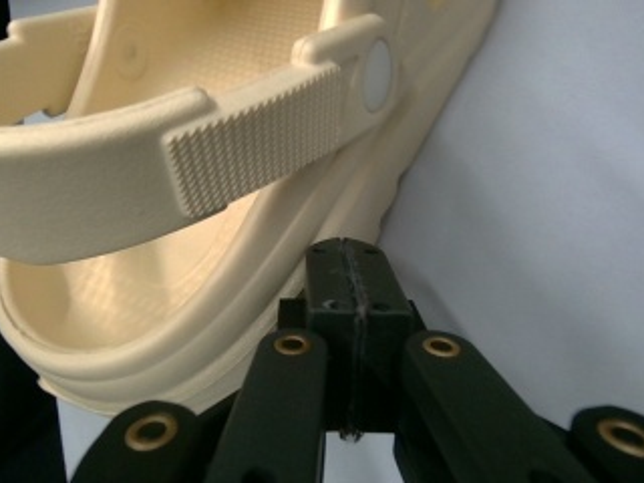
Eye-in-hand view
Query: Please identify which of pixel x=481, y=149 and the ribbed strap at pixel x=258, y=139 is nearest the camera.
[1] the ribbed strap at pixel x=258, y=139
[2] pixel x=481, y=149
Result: 1
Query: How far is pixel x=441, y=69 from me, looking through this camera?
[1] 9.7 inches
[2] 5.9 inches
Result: 2
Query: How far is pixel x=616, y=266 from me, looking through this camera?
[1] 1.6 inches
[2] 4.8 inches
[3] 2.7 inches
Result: 2
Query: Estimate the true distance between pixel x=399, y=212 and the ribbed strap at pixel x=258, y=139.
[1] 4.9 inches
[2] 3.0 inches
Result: 2
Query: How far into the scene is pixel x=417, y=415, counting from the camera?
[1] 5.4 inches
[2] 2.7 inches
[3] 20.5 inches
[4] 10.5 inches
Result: 2
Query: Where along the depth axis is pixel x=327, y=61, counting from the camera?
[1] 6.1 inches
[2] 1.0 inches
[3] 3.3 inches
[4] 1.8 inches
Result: 3
